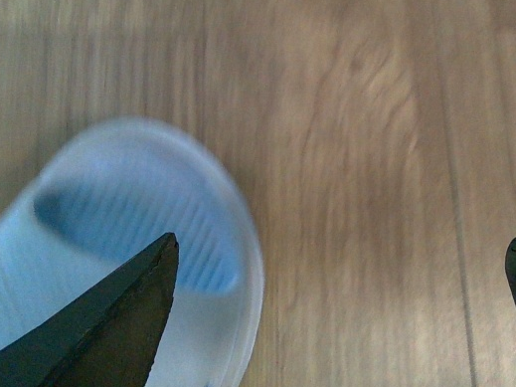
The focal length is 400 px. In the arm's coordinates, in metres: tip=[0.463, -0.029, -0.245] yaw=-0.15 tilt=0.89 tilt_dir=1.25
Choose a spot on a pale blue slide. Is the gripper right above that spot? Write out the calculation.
Pale blue slide: at (132, 181)
Going straight down, the gripper lands at: (281, 273)
Offset right in the picture ≈ -0.074 m
Offset up in the picture ≈ 0.039 m
Picture right, in the arm's axes = (cos(yaw), sin(yaw)) = (cos(-0.15), sin(-0.15)) = (0.989, -0.149)
Picture up, in the arm's axes = (-sin(yaw), cos(yaw)) = (0.149, 0.989)
Move = offset right × picture right + offset up × picture up = -0.074 × (0.989, -0.149) + 0.039 × (0.149, 0.989) = (-0.067, 0.050) m
Target = tip + move = (0.463, -0.029) + (-0.067, 0.050) = (0.396, 0.021) m
Distance to move = √((-0.067)² + 0.050²) = 0.084 m
Lined up (within 0.02 m)? 0.084 ≥ 0.02, so no
